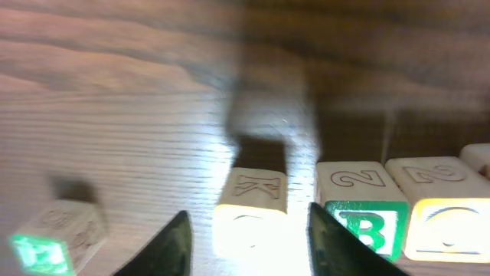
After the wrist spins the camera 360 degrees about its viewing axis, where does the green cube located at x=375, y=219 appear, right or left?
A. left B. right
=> B. right
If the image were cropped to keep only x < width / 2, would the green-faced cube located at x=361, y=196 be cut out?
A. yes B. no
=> A. yes
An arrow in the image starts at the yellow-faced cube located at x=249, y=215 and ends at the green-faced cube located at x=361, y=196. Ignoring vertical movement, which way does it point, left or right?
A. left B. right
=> B. right
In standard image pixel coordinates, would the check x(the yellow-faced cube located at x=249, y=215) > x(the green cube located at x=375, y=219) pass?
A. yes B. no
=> B. no
